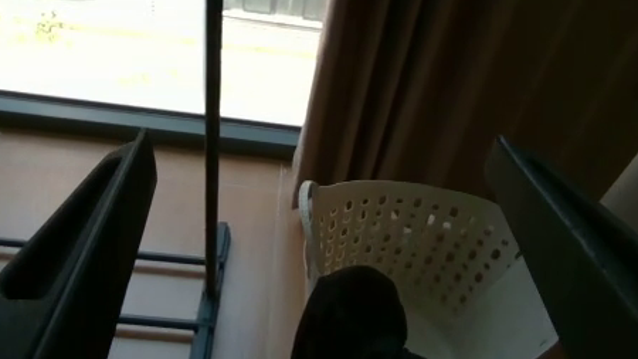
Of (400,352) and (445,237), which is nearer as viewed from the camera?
(400,352)

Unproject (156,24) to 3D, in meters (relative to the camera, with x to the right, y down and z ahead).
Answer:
(-0.464, -0.442, 1.276)

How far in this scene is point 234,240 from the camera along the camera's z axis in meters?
1.072

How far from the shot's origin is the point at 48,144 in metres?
1.217

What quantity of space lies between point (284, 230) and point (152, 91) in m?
0.628

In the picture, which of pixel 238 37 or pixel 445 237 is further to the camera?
pixel 238 37

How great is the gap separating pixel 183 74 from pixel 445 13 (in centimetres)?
77.1

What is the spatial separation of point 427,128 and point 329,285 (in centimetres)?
62.0

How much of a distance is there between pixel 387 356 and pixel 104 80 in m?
1.150

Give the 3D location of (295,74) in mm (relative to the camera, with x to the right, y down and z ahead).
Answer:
(-72, -320, 1396)

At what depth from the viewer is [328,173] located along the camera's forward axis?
1203 mm

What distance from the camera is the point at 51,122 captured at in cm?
125.0

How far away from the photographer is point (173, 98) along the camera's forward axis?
1.386 metres

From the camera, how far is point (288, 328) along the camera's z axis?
3.017 ft

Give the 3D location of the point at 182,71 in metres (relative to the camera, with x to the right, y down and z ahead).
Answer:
(-0.412, -0.324, 1.351)

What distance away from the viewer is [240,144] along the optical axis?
134.0 cm

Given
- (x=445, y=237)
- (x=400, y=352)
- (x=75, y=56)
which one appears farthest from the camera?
(x=75, y=56)

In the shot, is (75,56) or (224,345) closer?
(224,345)

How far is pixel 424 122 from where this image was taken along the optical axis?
115.0 centimetres

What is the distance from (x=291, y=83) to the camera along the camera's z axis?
4.615 ft

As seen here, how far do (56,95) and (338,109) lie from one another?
0.891 m

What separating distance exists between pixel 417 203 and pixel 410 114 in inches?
9.04

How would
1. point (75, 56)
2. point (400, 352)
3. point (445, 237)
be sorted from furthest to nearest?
point (75, 56), point (445, 237), point (400, 352)
